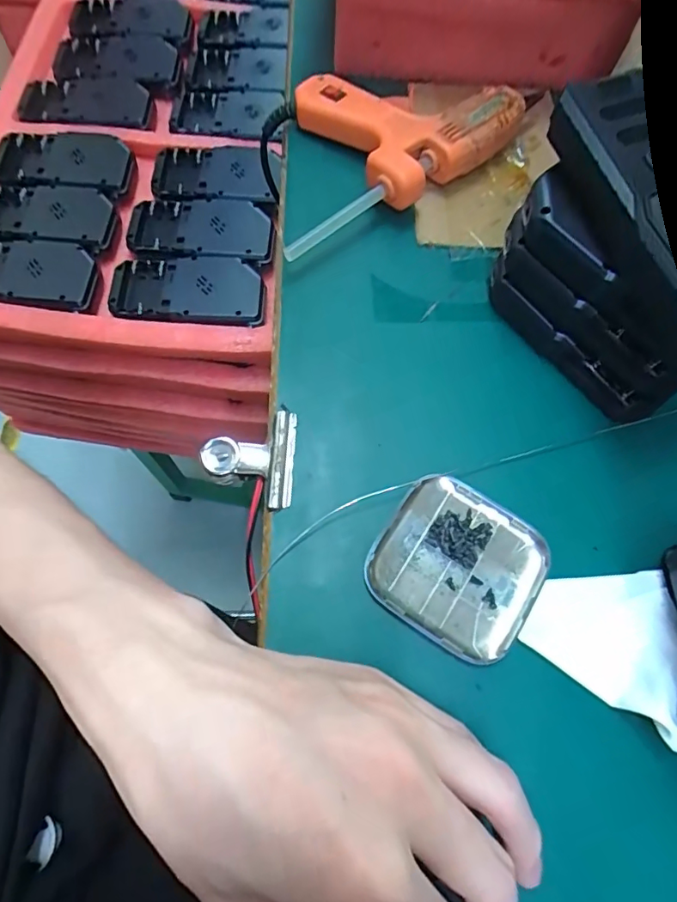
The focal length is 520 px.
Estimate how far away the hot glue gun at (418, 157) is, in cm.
31.7
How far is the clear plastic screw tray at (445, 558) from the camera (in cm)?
23.7
